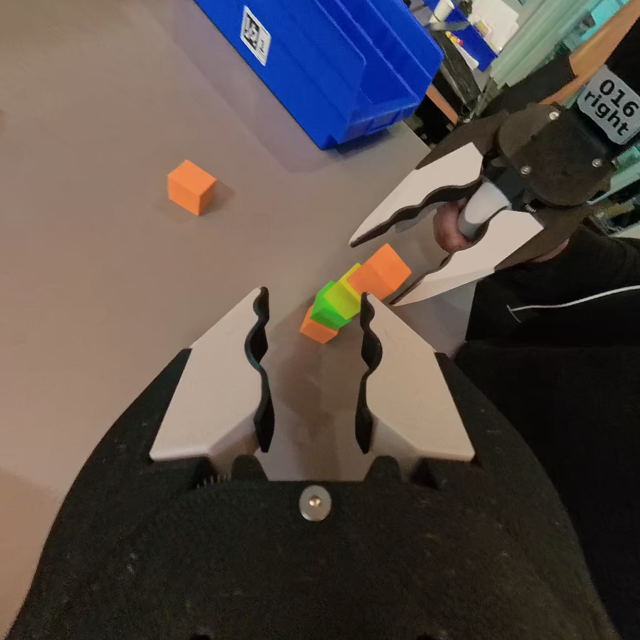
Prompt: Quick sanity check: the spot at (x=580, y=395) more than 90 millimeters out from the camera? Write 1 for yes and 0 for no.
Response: 1

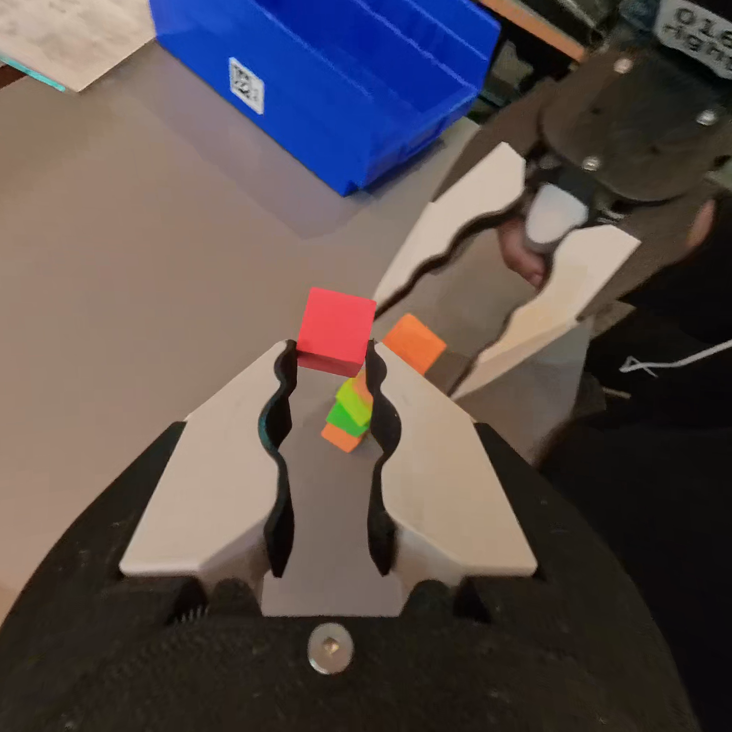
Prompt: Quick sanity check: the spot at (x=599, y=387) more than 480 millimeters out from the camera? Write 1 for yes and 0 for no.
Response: 0

